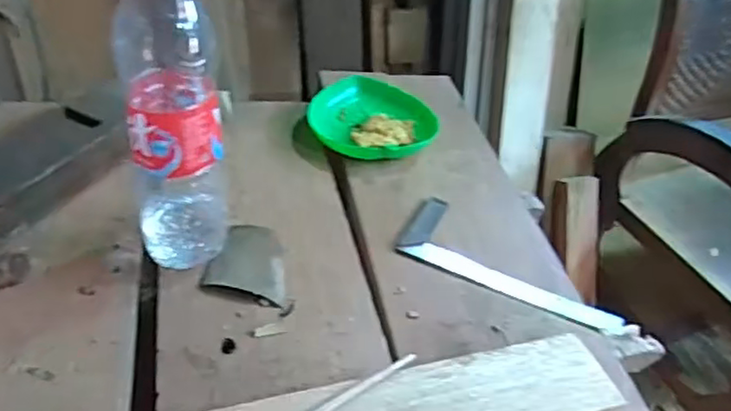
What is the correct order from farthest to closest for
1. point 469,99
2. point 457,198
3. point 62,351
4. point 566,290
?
point 469,99 > point 457,198 > point 566,290 > point 62,351

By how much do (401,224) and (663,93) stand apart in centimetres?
78.0

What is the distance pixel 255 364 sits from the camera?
0.599m

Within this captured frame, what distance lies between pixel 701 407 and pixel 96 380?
118.2 centimetres

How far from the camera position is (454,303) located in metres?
0.688

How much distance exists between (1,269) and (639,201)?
1233mm

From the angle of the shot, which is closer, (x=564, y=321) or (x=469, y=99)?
(x=564, y=321)

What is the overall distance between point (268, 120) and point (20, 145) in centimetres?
32.4

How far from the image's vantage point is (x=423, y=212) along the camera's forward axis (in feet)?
2.618

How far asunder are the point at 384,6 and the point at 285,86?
0.807ft

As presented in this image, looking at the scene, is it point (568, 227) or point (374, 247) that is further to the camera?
point (568, 227)

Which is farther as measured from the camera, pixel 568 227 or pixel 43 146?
pixel 568 227

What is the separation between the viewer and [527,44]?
120.3cm

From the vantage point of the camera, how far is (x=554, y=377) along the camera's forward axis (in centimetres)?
60.1

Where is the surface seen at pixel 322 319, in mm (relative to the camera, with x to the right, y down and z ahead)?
(-43, 113, 649)

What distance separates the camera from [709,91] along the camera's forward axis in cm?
139.4

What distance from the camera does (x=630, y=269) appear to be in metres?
1.731

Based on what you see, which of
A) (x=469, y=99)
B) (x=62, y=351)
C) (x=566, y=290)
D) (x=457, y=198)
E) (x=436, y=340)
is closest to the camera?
(x=62, y=351)

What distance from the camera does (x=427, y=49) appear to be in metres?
1.263

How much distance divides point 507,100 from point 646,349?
0.632 meters

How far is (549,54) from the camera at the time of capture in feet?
3.982

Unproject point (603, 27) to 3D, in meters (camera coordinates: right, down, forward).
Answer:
(0.566, -0.424, 1.552)

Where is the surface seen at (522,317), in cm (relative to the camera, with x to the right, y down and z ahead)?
(16.4, 11.7, 68.0)
